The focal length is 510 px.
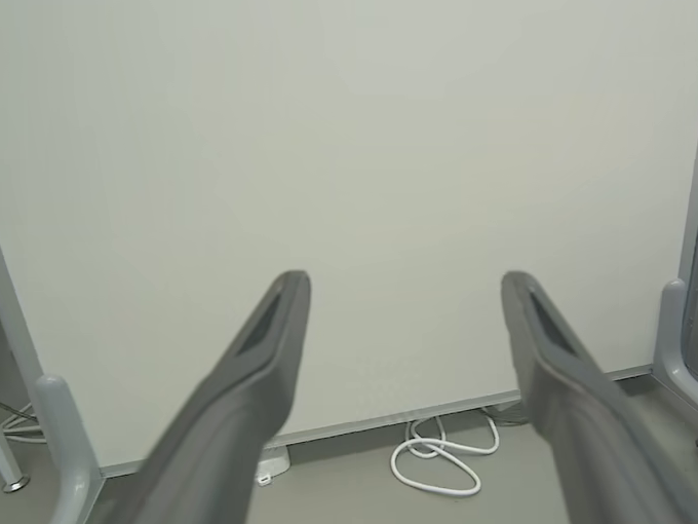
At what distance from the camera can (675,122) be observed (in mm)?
670

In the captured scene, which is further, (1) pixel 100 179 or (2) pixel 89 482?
(2) pixel 89 482

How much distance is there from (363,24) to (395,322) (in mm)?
410

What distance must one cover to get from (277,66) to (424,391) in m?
0.527

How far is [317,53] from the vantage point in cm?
60.6

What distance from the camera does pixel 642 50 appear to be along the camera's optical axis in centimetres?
62.8

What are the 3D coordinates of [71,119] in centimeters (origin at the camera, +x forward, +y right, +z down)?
(61.6, -31.6, -16.4)

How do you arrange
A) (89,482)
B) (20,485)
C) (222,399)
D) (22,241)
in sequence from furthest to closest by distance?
(20,485)
(89,482)
(22,241)
(222,399)

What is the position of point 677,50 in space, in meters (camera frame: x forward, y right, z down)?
(0.632, 0.458, -0.297)

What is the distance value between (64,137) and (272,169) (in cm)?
23.7

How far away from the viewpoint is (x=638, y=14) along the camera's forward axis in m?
0.610

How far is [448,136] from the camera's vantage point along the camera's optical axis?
654mm

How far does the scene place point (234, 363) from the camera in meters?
0.083

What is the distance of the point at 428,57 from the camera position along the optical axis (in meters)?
0.615

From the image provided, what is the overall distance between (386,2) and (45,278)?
1.793 ft

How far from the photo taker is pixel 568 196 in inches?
27.57

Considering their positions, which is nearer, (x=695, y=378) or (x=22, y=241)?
(x=22, y=241)
